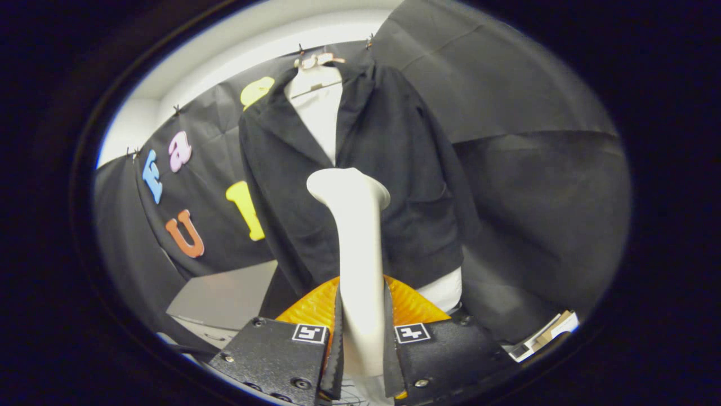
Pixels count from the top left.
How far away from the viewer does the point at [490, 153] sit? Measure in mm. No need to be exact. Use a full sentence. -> The camera is separated from the point at [490, 153] by 401 mm.
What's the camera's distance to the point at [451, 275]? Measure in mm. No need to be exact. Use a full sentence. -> The range from the camera to the point at [451, 275] is 376 mm.
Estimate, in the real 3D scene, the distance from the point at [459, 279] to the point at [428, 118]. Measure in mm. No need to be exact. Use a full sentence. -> The distance of the point at [459, 279] from the point at [428, 118] is about 454 mm.
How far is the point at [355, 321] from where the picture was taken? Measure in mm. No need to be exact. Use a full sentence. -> In camera coordinates, the point at [355, 321] has a depth of 88 mm.
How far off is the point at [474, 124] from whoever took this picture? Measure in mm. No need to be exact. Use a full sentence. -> From the lens, the point at [474, 124] is about 392 mm away.
